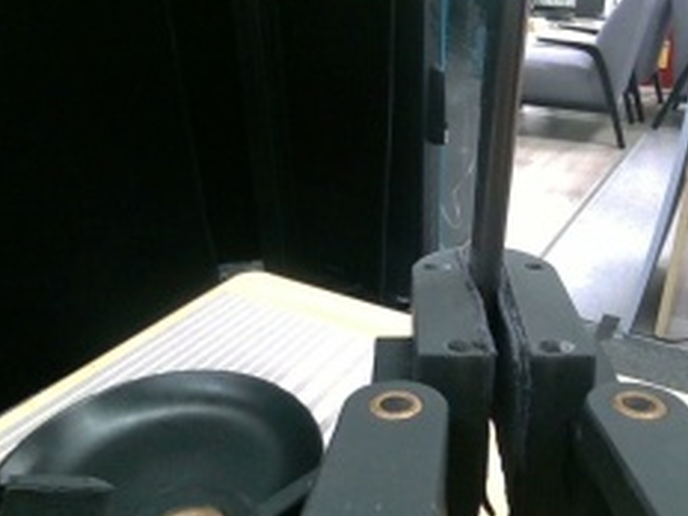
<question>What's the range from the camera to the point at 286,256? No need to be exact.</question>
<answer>approximately 6 feet</answer>
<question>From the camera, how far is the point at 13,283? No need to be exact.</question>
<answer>approximately 4 feet</answer>
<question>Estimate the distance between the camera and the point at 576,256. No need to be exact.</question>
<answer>approximately 7 feet</answer>
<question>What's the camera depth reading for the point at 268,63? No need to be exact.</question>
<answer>approximately 5 feet</answer>
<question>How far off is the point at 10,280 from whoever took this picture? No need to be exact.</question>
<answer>approximately 4 feet</answer>
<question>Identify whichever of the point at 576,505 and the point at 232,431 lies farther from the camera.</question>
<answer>the point at 232,431</answer>
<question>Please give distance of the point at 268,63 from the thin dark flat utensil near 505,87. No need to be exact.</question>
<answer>approximately 5 feet</answer>
